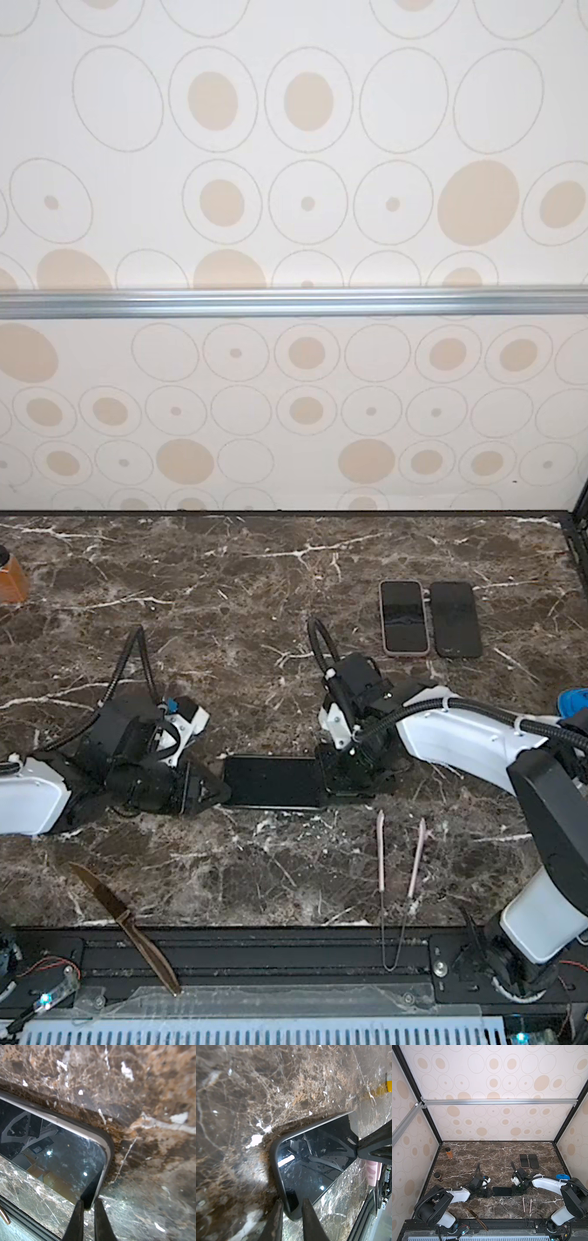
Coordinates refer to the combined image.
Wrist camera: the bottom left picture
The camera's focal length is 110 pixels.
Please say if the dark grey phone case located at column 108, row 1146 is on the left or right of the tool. Right, as far as I can tell.
